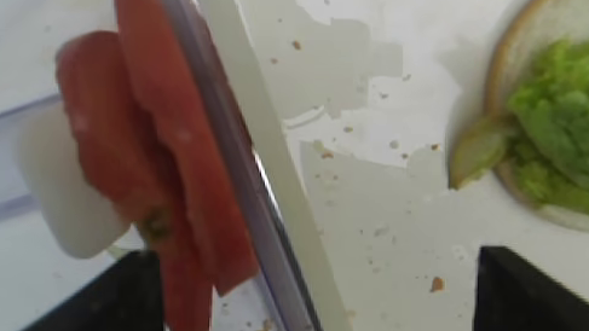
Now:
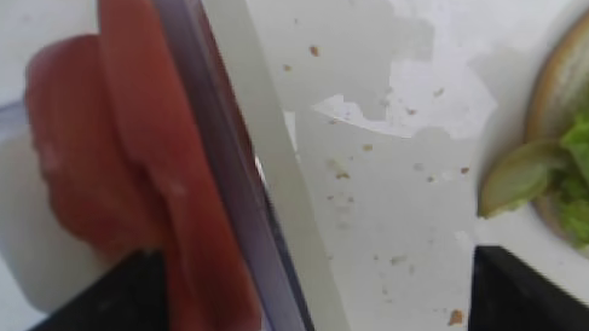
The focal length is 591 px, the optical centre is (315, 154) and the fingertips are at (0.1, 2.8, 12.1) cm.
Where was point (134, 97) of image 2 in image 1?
[146, 65]
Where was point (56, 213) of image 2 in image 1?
[83, 168]
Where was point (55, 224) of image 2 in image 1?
[81, 180]
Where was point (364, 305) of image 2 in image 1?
[354, 276]
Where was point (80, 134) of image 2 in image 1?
[102, 100]
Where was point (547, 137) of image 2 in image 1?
[500, 109]
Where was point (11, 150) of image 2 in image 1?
[45, 119]
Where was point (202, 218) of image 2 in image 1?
[204, 163]
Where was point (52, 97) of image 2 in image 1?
[78, 73]
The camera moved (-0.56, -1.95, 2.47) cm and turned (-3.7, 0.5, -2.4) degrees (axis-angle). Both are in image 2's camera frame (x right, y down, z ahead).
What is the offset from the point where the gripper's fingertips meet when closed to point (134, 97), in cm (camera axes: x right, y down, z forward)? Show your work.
Match in image 1: (146, 65)
Lens distortion: small
Without the rotation = (146, 65) rotated by (3.7, -0.5, 2.4) degrees = (143, 18)
Disparity in y = 18 - 97 = -79 px
Pixels from centre = 18 - 154 = -136 px
Depth = (focal length · move down - pixels from centre · move ahead) / disparity = (591 · (-1.95) - (-136) · 2.47) / (-79) = (-1152.45 - (-335.92)) / (-79) = -816.53 / (-79) = 10.3 cm
Right of the camera = (x - centre x) · depth / focal length = (134 - 315) · 10.3 / 591 = -3.2 cm
Down from the camera = (y - centre y) · depth / focal length = (97 - 154) · 10.3 / 591 = -1.0 cm
From the fingertips = (right, down, depth) - fingertips = (-3.2, -1.0, 10.3) - (0.1, 2.8, 12.1) = (-3.3, -3.8, -1.8) cm
Between the fingers? no
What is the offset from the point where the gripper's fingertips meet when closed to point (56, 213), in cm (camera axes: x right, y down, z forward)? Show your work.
Match in image 1: (83, 168)
Lens distortion: small
Without the rotation = (83, 168) rotated by (3.7, -0.5, 2.4) degrees = (77, 120)
Disparity in y = 120 - 213 = -93 px
Pixels from centre = 120 - 154 = -34 px
Depth = (focal length · move down - pixels from centre · move ahead) / disparity = (591 · (-1.95) - (-34) · 2.47) / (-93) = (-1152.45 - (-83.98)) / (-93) = -1068.47 / (-93) = 11.5 cm
Right of the camera = (x - centre x) · depth / focal length = (56 - 315) · 11.5 / 591 = -5.0 cm
Down from the camera = (y - centre y) · depth / focal length = (213 - 154) · 11.5 / 591 = 1.1 cm
From the fingertips = (right, down, depth) - fingertips = (-5.0, 1.1, 11.5) - (0.1, 2.8, 12.1) = (-5.1, -1.7, -0.6) cm
Between the fingers? no
